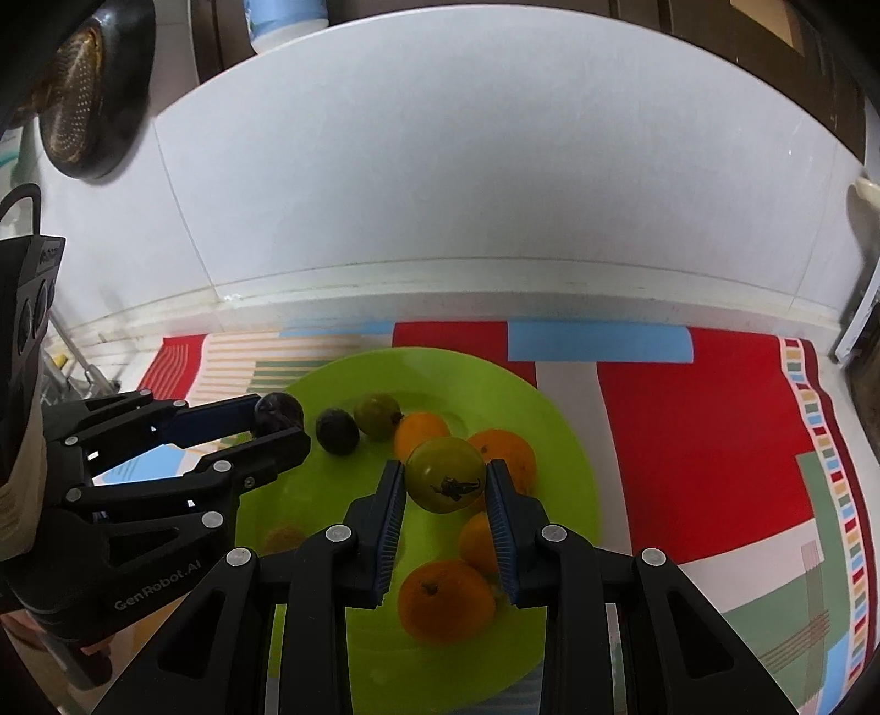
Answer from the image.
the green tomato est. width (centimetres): 2.7
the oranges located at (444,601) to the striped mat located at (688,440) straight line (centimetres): 18.1
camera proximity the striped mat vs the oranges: oranges
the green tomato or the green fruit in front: green tomato
